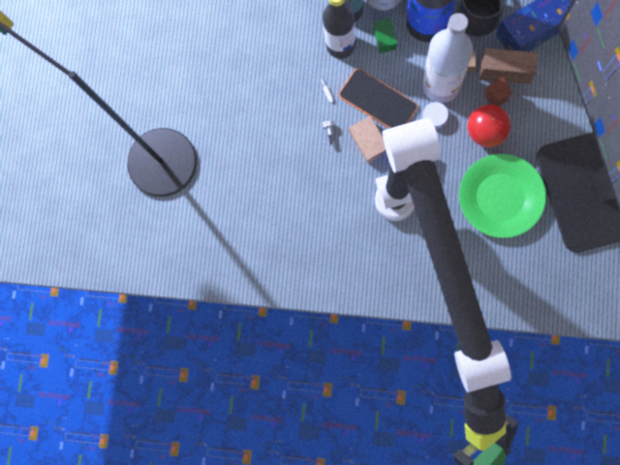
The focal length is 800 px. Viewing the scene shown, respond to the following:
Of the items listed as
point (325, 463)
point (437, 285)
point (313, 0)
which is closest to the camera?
point (437, 285)

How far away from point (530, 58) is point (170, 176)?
740 millimetres

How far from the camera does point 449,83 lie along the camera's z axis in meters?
1.495

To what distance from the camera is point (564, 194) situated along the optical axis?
1547 millimetres

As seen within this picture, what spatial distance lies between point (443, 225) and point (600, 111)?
48.0 centimetres

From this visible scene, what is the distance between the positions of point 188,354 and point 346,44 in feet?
3.663

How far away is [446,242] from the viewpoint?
1102mm

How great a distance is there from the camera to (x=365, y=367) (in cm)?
226.7

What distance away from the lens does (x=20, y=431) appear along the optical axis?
90.84 inches

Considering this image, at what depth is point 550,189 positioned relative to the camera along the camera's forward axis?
5.088ft

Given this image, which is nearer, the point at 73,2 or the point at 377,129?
the point at 377,129

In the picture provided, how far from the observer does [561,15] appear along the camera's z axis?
1.540 metres

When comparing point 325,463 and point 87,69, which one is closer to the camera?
point 87,69

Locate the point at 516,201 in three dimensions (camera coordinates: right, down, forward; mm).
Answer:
(402, -61, 1558)

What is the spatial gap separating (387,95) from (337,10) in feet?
0.760

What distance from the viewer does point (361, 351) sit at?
227.5 cm

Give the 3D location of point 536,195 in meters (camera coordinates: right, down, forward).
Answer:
(0.437, -0.072, 1.548)

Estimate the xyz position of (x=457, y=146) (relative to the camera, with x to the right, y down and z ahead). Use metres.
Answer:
(0.293, -0.170, 1.587)

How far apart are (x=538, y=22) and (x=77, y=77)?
89.0 centimetres

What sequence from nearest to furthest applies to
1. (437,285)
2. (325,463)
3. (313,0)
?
(437,285) < (313,0) < (325,463)

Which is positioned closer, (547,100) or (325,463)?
(547,100)

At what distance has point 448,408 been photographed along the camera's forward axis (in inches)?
87.92

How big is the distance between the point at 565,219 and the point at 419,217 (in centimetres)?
55.0
